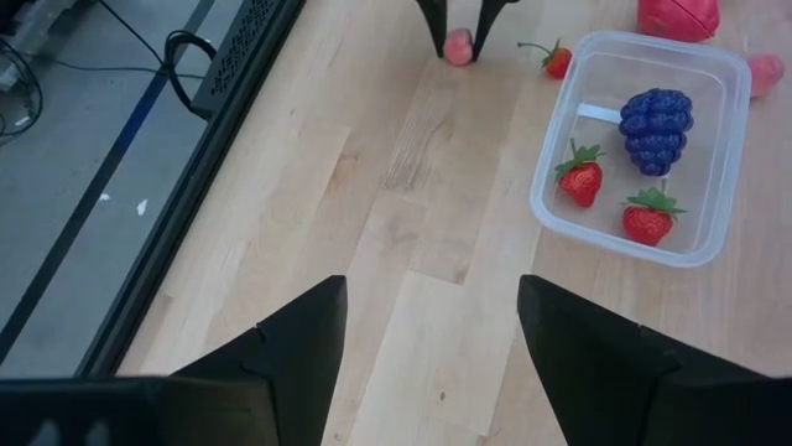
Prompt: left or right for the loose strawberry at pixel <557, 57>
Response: right

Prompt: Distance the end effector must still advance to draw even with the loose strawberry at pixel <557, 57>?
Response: About 29.0 cm along the axis.

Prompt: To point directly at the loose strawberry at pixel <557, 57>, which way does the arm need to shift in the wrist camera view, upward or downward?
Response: Move the hand up.

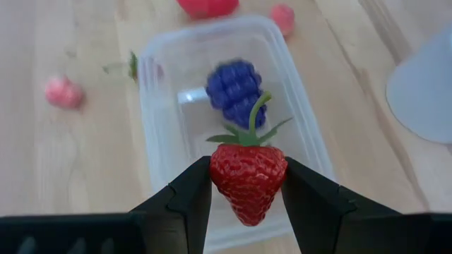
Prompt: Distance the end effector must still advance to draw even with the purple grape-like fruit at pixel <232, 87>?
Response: About 8.9 cm along the axis.

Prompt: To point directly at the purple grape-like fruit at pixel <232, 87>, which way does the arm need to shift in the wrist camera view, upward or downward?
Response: Move the hand up.

